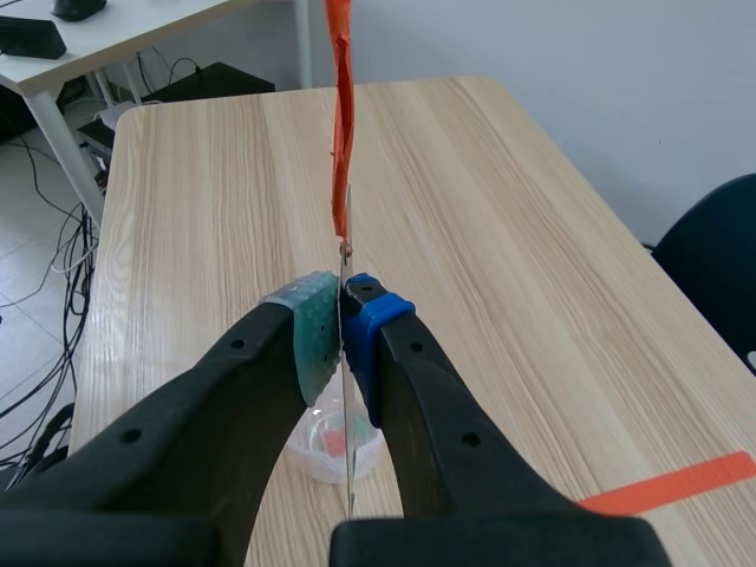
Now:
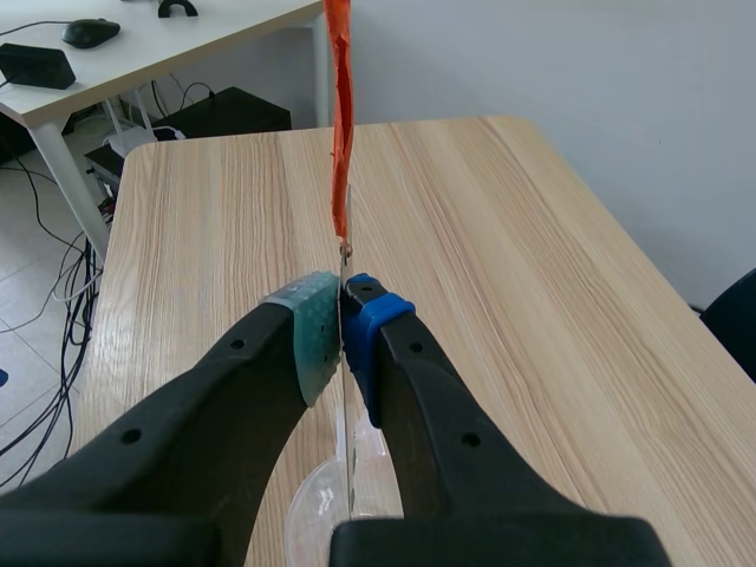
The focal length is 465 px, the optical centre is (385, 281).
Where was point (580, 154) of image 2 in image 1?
[553, 116]
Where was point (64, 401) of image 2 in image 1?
[68, 364]
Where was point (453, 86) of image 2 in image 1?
[431, 55]
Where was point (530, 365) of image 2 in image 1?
[488, 288]
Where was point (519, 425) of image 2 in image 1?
[475, 336]
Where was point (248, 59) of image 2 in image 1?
[232, 34]
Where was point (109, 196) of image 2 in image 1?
[102, 170]
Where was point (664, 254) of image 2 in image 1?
[634, 210]
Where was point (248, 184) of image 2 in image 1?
[233, 142]
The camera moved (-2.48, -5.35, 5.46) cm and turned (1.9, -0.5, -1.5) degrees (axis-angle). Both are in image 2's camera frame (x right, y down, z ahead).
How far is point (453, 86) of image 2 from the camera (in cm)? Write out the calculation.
Match in image 1: (431, 55)
Lens distortion: small
Corrected for the turn = (431, 55) rotated by (-1.9, 0.5, 1.5) degrees = (440, 75)
Parallax in x = 440 - 453 = -13 px
Pixels from centre = 440 - 385 = 55 px
Depth = (focal length * move right - pixels from centre * move ahead) / parallax = (465 * (-2.48) - 55 * 5.46) / (-13) = (-1153.2 - 300.3) / (-13) = -1453.5 / (-13) = 111.8 cm
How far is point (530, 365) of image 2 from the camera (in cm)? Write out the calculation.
Match in image 1: (488, 288)
Lens distortion: small
Corrected for the turn = (488, 288) rotated by (-1.9, 0.5, 1.5) degrees = (492, 306)
Parallax in y = 306 - 365 = -59 px
Pixels from centre = 306 - 281 = 25 px
Depth = (focal length * move down - pixels from centre * move ahead) / parallax = (465 * (-5.35) - 25 * 5.46) / (-59) = (-2487.75 - 136.5) / (-59) = -2624.25 / (-59) = 44.5 cm
